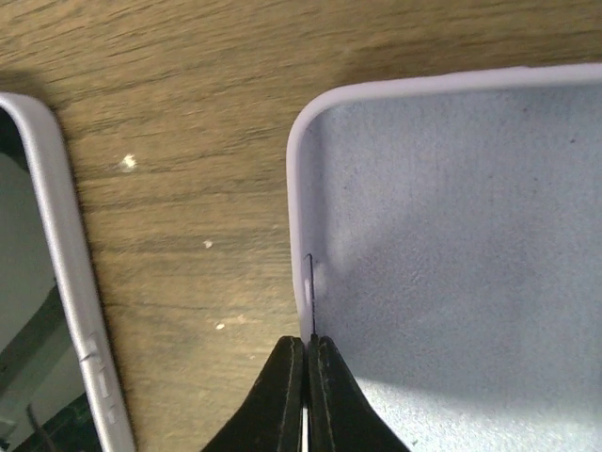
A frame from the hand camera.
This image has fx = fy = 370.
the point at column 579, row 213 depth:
7.3 centimetres
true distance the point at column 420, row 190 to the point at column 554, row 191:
2.6 centimetres
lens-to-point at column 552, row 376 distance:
8.3 centimetres
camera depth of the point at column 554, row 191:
7.4 centimetres
